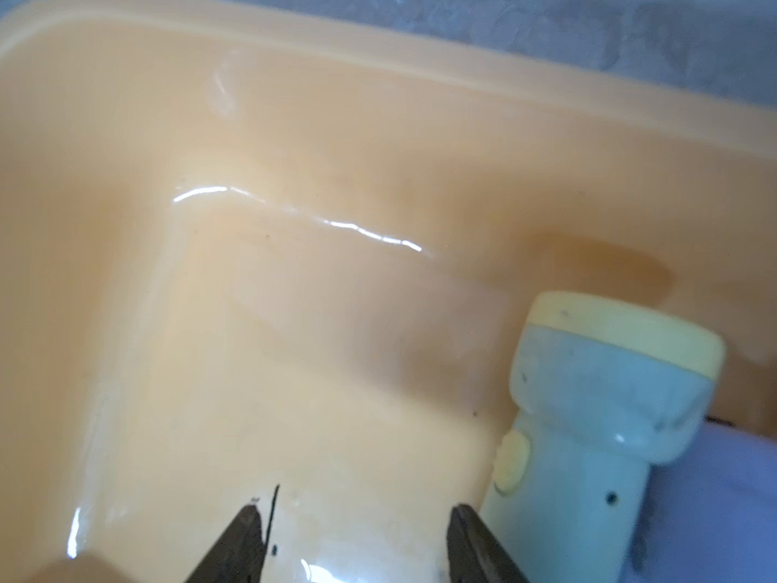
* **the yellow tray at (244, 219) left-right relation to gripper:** Left.
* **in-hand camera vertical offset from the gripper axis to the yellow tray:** Up: 55mm.
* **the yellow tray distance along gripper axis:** 91mm.
